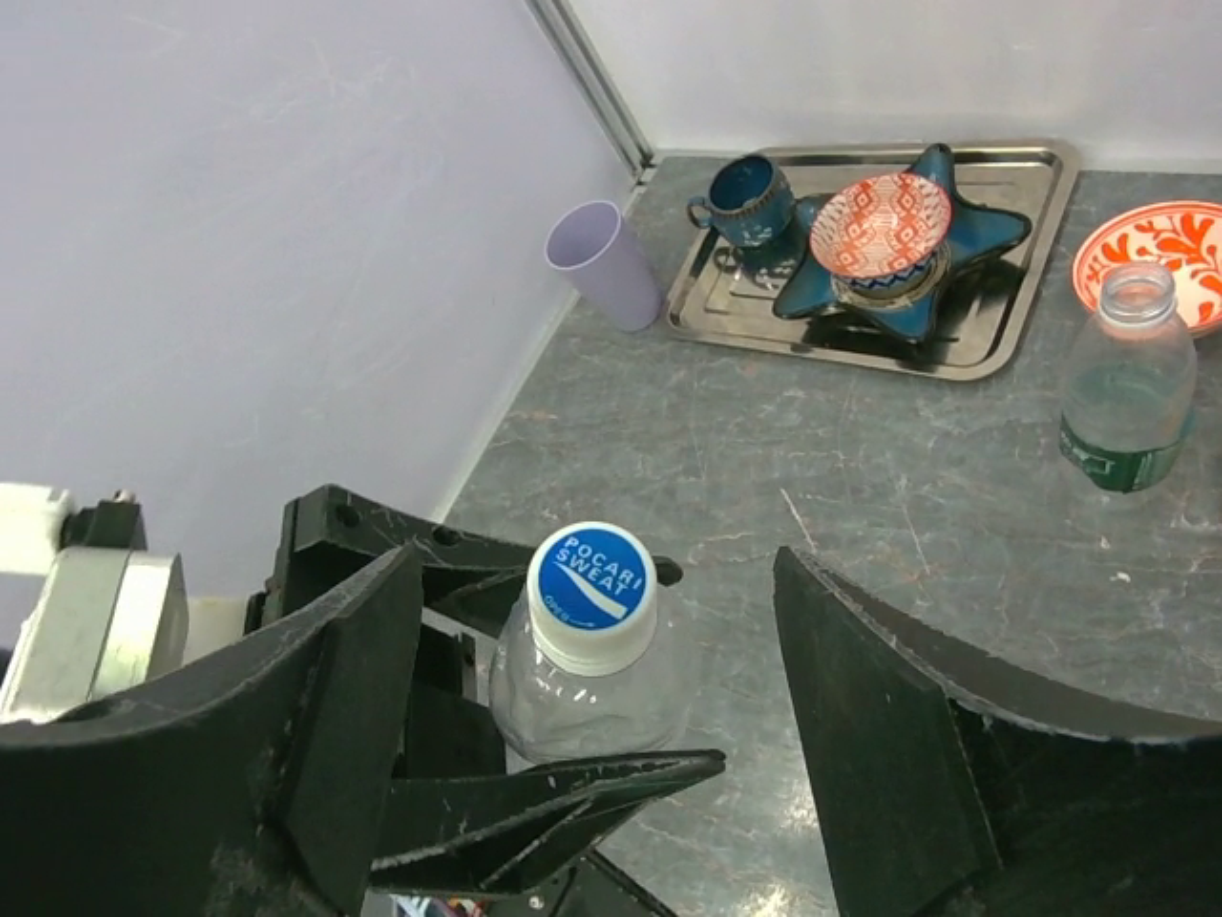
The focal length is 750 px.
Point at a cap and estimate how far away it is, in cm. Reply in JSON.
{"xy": [592, 577], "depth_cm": 17.2}
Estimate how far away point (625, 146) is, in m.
0.968
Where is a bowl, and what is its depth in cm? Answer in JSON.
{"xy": [881, 230], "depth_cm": 68.6}
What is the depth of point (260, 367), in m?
0.704
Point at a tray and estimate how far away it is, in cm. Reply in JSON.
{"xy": [722, 295], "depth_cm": 78.6}
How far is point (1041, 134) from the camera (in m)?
0.676
